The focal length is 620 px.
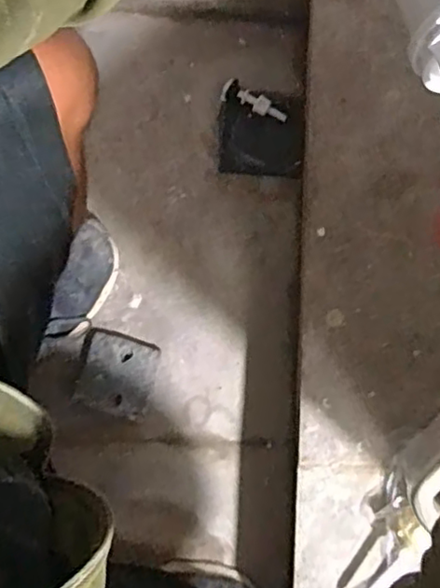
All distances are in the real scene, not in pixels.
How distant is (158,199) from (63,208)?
13.50 inches

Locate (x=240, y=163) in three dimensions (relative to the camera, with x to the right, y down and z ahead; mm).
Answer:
(24, -155, 722)

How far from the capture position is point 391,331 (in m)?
0.614

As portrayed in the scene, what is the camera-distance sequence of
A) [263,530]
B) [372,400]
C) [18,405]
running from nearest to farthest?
[18,405] → [372,400] → [263,530]

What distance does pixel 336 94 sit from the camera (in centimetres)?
63.5

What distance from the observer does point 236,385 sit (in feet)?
2.368

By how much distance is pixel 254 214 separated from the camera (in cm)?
71.8

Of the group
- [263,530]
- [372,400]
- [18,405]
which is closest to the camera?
[18,405]

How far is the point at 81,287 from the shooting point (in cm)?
69.5

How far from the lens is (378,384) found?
2.016 ft

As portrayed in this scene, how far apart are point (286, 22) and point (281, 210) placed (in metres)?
0.232

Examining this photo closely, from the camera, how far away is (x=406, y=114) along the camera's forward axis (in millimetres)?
612

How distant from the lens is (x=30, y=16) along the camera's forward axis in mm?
286

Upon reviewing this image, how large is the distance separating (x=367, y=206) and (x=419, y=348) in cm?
14.9

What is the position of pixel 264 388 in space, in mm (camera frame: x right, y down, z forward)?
(53, 101, 725)

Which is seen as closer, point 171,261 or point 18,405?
point 18,405

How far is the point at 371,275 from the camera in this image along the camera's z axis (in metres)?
0.619

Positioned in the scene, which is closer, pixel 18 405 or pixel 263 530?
pixel 18 405

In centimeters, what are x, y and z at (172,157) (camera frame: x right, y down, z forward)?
(-5.5, -16.5, 73.6)

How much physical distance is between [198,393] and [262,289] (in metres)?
0.131

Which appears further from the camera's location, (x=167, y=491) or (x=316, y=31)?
(x=167, y=491)

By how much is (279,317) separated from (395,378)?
15.9 centimetres

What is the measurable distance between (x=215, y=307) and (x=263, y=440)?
0.498 ft
